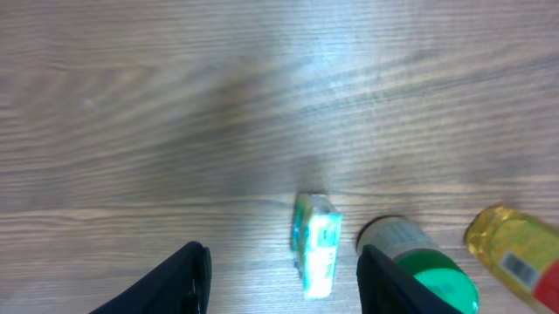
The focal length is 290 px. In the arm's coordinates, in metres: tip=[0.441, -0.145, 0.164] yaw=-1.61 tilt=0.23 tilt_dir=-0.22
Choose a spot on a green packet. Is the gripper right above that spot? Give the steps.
Green packet: at (317, 222)
Where the gripper would land: (272, 152)
Offset right in the image: about 0.035 m
Offset up in the image: about -0.045 m
Image right, in the arm's axes = (cos(yaw), sin(yaw)) = (cos(-1.61), sin(-1.61)) = (-0.039, -0.999)
Image up, in the arm's axes = (-sin(yaw), cos(yaw)) = (0.999, -0.039)
Move = offset right * image right + offset up * image up = 0.035 * (-0.039, -0.999) + (-0.045) * (0.999, -0.039) = (-0.046, -0.033) m
Target = tip + move = (0.441, -0.145) + (-0.046, -0.033) = (0.395, -0.178) m
Distance to move = sqrt((-0.046)^2 + (-0.033)^2) = 0.057 m
Lined up (within 0.02 m)? 0.057 >= 0.02, so no
